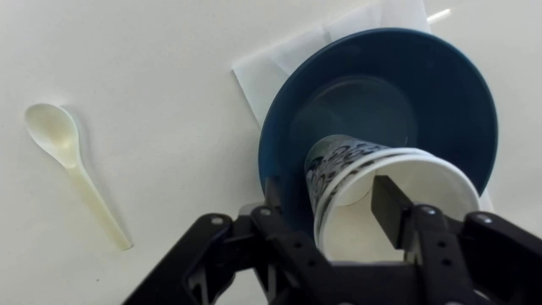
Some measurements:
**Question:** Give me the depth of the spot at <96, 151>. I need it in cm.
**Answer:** 27.1 centimeters

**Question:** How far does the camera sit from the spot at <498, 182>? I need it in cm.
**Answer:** 31.4 centimeters

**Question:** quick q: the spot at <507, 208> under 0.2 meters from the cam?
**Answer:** no

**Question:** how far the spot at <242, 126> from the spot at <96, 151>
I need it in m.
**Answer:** 0.128 meters

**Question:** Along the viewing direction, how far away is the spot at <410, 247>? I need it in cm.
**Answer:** 12.1 centimeters

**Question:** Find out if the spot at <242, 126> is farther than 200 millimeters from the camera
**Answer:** yes

